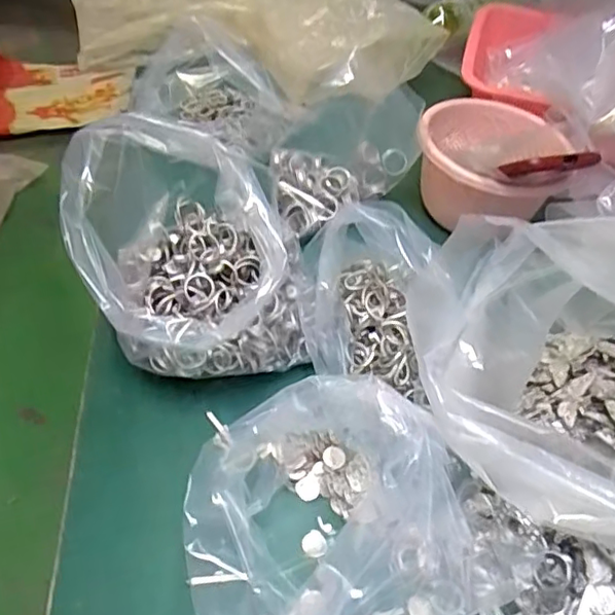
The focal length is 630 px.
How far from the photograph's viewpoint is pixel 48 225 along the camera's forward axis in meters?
1.409

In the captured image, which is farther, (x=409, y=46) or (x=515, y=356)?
(x=409, y=46)

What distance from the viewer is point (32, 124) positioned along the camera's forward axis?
1672 millimetres

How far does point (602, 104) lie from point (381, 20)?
0.897 feet

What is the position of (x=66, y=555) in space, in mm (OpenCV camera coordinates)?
(-141, 145, 367)

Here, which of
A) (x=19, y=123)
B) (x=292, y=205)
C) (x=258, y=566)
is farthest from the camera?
(x=19, y=123)

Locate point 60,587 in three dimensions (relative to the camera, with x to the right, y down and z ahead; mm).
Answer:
(-140, 159, 355)

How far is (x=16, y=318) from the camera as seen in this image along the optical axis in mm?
1313

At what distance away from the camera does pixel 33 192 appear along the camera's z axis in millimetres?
1435

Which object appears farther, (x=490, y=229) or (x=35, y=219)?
(x=35, y=219)

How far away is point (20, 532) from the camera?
1111mm

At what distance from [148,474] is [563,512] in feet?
0.817

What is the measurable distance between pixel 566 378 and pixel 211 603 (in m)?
0.293

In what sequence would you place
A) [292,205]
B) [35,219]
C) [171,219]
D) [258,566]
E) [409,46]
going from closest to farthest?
[258,566], [171,219], [292,205], [409,46], [35,219]

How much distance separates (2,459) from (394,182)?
95.3 cm

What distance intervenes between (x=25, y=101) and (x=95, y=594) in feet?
5.468

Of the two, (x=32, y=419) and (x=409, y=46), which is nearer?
(x=409, y=46)

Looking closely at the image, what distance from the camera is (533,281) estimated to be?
37.4cm

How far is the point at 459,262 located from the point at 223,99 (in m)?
0.390

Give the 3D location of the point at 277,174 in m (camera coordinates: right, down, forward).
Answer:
(-0.028, -0.123, 0.578)

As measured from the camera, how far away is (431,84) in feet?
2.441

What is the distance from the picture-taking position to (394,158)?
600 mm

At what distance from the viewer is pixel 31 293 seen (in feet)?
4.454
